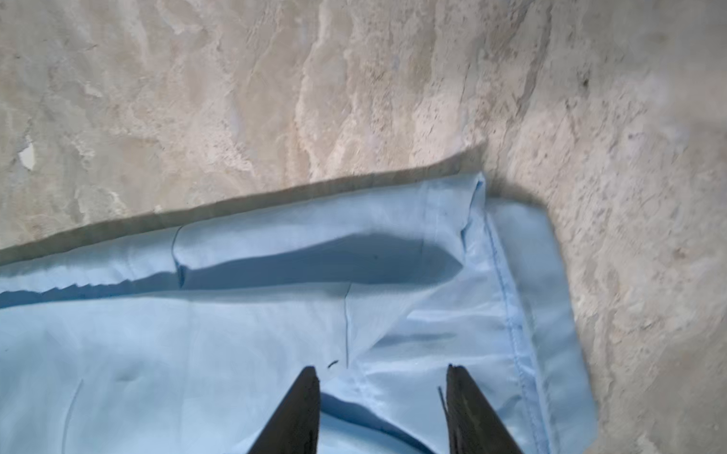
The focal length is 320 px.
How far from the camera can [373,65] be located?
0.559ft

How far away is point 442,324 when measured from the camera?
0.196m

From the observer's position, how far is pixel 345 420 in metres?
0.231

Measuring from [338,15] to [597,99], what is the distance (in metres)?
0.138

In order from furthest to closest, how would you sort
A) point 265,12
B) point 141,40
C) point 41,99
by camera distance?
1. point 41,99
2. point 141,40
3. point 265,12

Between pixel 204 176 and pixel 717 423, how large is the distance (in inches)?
13.14

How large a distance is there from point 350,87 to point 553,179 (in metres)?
0.119

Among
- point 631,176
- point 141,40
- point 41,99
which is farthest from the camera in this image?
point 41,99

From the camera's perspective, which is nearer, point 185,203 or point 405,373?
point 405,373

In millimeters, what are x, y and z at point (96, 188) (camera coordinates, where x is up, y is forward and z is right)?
(27, 247, -195)

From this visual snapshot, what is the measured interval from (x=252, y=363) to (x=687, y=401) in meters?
0.245

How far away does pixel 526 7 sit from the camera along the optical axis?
14.4cm

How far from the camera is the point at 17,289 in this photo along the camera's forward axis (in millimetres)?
265

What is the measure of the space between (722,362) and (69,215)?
0.435m

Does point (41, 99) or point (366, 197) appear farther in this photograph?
point (41, 99)

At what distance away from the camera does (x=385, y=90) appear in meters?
0.172

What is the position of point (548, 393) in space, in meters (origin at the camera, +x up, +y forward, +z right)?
(-0.082, 0.173, 0.098)

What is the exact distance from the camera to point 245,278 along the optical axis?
0.206 meters

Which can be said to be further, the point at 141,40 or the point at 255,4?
the point at 141,40

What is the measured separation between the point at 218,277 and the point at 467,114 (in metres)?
0.175

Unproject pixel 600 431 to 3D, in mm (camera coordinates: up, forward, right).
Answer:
(-115, 197, 144)

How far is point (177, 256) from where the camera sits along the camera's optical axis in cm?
21.5

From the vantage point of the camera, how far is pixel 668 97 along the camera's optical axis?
13.9 centimetres
